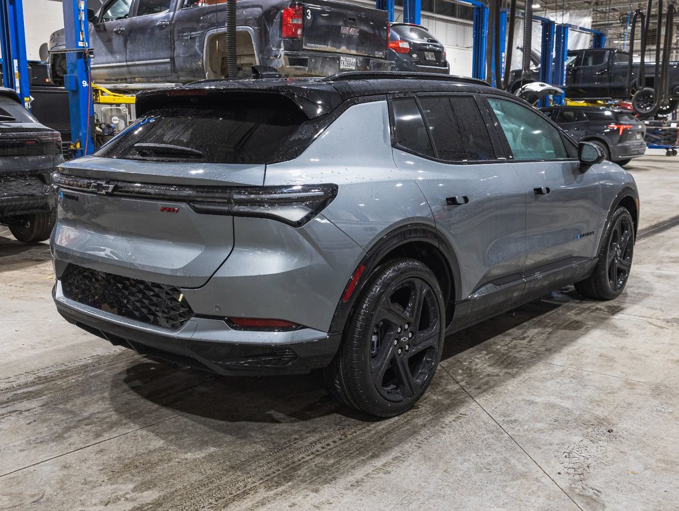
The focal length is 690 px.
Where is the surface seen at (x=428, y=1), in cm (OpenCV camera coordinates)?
(477, -1362, 3691)

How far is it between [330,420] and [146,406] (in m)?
0.94

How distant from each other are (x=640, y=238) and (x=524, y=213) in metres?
5.00

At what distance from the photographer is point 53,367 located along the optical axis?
4.02 meters

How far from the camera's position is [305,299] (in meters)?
2.82

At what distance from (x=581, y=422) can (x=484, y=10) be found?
15046 millimetres

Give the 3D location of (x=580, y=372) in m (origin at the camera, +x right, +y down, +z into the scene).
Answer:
(1.38, 0.67, 3.95)

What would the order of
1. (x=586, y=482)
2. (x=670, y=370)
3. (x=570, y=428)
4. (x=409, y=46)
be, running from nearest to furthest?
(x=586, y=482) → (x=570, y=428) → (x=670, y=370) → (x=409, y=46)

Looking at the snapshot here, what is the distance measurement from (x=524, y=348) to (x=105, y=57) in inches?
343

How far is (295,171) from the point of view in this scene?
2.83 metres

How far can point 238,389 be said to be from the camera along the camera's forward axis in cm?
370

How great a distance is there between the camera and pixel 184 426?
323 cm

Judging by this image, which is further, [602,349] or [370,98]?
[602,349]

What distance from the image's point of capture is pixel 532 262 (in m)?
4.25

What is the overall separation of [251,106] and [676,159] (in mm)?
21234

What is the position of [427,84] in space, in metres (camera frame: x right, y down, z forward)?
(0.48, -0.93, 3.74)

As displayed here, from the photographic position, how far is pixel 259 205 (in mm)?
2723

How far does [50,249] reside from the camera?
347 cm

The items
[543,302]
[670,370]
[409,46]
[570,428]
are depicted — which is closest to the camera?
[570,428]

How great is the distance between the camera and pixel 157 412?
3.39 m

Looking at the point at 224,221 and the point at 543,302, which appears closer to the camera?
the point at 224,221

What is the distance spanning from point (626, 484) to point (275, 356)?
1.49 meters

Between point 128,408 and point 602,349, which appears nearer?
point 128,408
